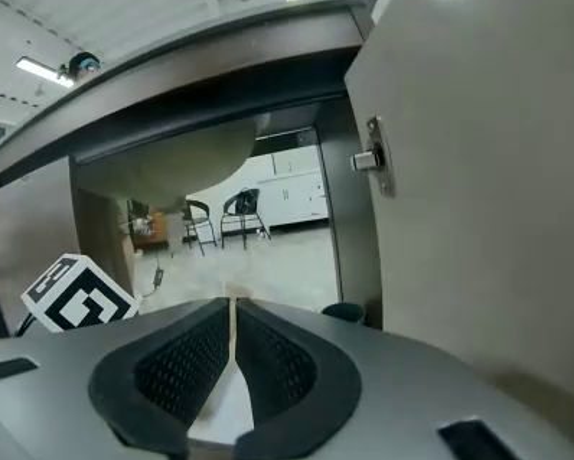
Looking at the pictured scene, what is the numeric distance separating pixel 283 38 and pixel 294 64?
2.9 centimetres

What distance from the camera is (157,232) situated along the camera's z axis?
276.1 centimetres

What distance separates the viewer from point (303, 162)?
132.71 inches

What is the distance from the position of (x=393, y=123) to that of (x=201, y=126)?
0.585 ft

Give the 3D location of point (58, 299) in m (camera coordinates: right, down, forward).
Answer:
(-0.162, 0.061, 0.107)

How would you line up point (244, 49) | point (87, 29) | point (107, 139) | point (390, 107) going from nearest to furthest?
point (390, 107) → point (244, 49) → point (107, 139) → point (87, 29)

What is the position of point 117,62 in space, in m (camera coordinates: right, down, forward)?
(-0.182, -0.182, 0.148)

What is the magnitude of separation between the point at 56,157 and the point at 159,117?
189 mm

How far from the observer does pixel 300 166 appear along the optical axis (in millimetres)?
3379

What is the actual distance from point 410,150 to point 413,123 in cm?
1.8

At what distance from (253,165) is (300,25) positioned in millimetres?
3215

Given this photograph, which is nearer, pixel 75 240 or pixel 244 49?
pixel 244 49

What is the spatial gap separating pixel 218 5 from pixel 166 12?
0.637m

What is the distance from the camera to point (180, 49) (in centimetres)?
15.4

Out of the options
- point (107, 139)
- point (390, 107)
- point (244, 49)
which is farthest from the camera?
point (107, 139)

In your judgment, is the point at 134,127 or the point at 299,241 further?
the point at 299,241

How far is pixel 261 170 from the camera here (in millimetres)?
3246

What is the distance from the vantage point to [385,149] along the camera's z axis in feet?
0.510

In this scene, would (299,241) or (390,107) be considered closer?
(390,107)

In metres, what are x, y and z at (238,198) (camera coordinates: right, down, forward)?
(-0.623, -0.406, 2.761)

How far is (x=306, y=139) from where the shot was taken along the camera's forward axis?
0.587 m

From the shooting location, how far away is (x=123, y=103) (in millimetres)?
164

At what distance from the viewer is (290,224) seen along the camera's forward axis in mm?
3167
